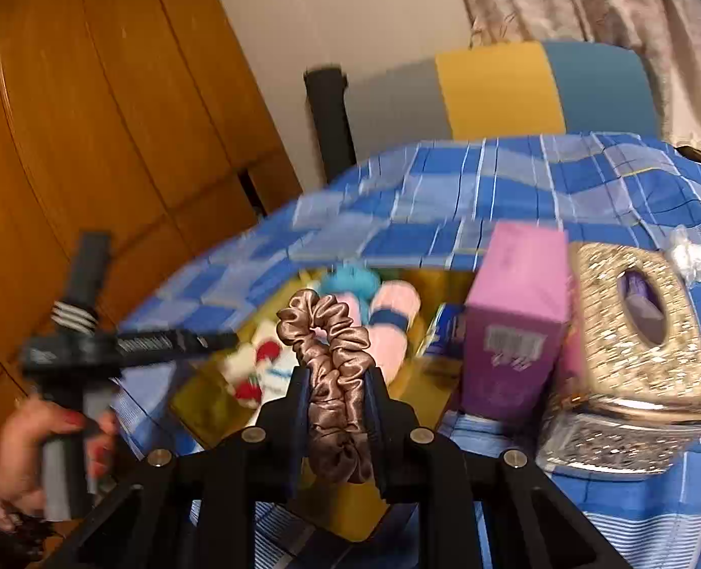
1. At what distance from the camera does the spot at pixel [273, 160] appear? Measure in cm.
Estimated at 144.6 cm.
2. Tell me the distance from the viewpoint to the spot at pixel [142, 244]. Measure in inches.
The camera is 34.8 in from the spot at pixel [142, 244].
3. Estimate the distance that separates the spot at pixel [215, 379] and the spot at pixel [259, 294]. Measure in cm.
That's roughly 21.1 cm.
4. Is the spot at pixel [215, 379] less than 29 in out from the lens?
yes
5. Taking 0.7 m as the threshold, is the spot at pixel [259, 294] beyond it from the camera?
no
